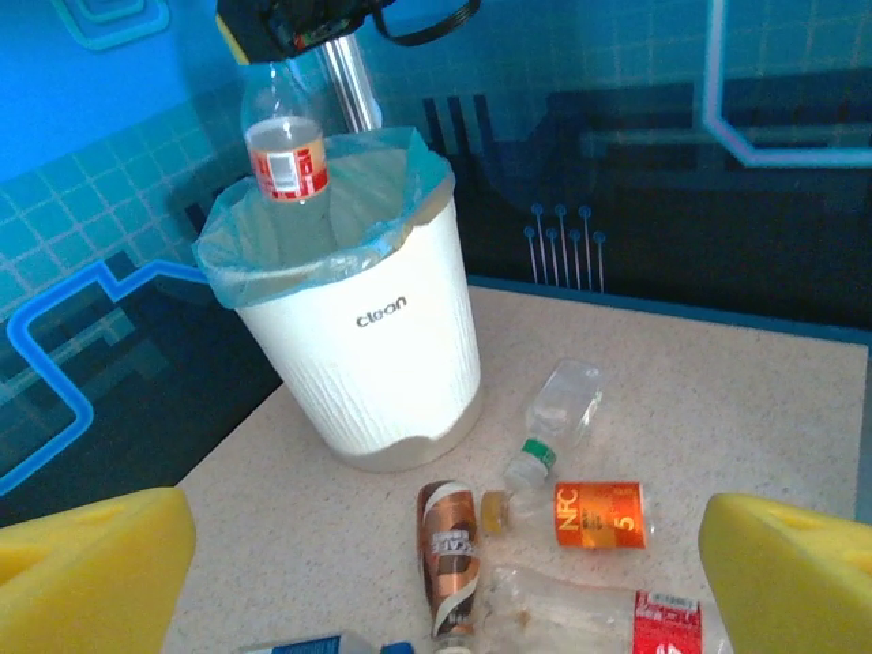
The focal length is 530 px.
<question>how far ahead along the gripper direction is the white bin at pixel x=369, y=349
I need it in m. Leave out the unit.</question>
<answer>0.366</answer>
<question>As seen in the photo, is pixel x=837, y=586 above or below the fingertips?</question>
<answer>below</answer>
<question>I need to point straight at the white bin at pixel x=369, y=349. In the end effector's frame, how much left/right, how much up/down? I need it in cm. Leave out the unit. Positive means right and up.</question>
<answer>-7.0, -17.3</answer>
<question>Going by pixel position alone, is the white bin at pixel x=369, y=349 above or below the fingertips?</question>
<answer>above</answer>
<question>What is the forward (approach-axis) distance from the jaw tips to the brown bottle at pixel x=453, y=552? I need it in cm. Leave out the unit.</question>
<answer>26.1</answer>
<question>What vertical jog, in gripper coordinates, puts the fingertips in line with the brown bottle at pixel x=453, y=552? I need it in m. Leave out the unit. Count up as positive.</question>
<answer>-0.321</answer>
